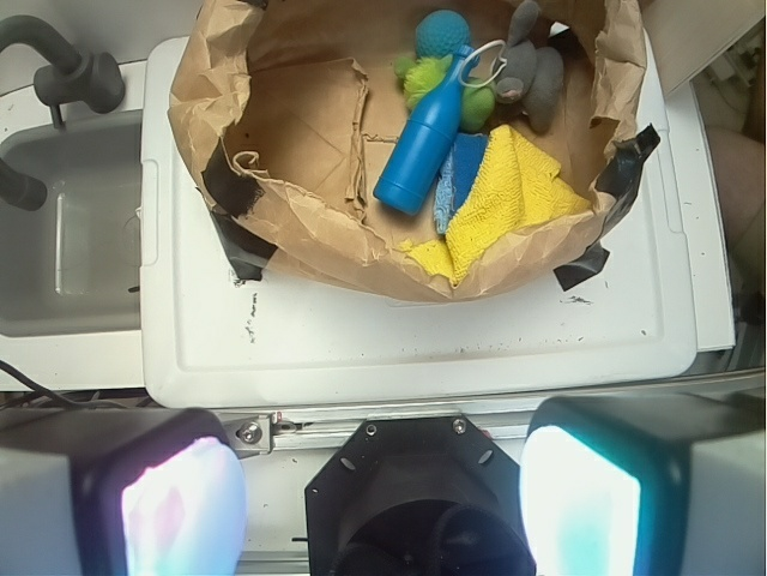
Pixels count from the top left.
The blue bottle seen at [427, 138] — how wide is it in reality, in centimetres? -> 3.2 centimetres
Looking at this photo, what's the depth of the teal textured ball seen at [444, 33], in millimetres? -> 265 millimetres
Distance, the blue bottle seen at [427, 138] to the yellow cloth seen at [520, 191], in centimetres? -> 6.8 centimetres
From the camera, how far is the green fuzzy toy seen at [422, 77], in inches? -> 10.4 inches
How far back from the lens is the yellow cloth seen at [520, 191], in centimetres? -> 24.7 centimetres
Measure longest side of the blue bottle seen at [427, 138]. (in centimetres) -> 11.0 centimetres
